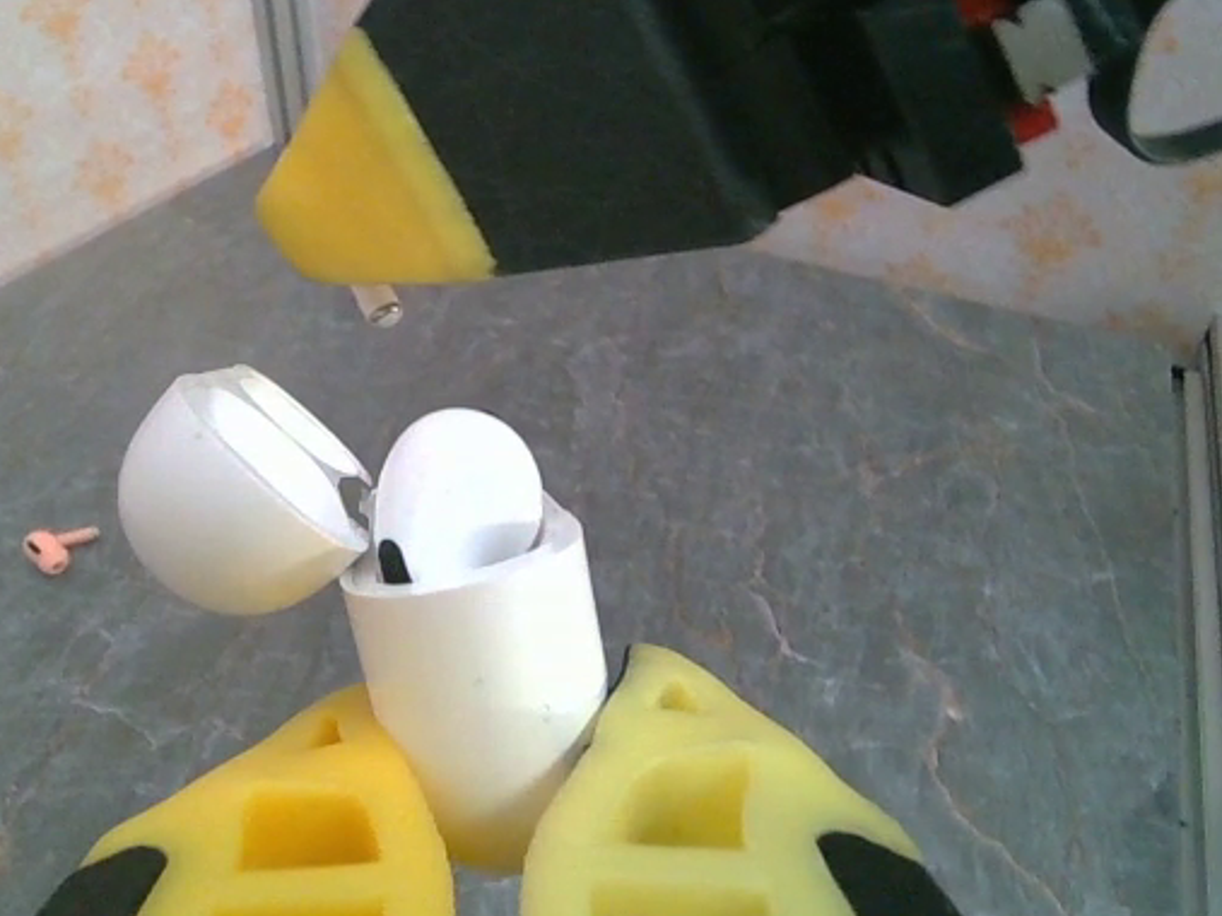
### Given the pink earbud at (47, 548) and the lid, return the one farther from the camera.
the pink earbud

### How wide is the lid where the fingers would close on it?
~1.9 cm

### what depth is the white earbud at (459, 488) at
~7.8 cm

